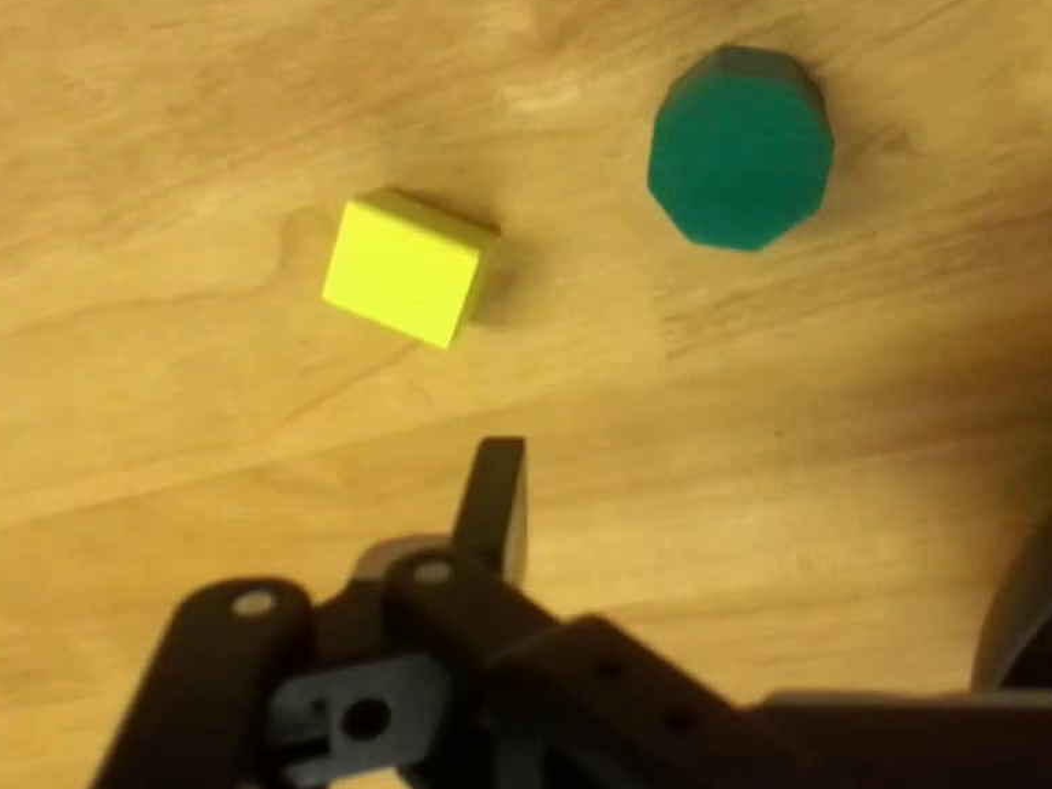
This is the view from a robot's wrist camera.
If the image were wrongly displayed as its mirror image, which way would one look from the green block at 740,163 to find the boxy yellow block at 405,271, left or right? right
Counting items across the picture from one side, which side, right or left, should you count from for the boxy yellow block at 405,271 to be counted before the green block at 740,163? left
